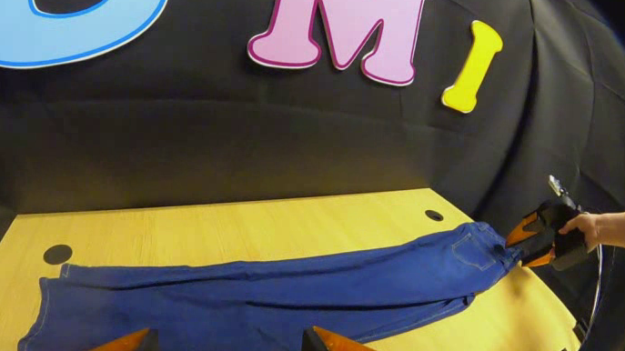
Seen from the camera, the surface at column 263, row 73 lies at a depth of 40.9 cm.
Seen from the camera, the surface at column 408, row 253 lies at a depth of 55.4 cm.
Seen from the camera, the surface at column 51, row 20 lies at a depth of 20.1 cm.
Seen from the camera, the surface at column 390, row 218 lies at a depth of 68.2 cm.
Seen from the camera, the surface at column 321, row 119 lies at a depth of 52.5 cm.
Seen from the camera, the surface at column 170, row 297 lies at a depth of 32.9 cm.
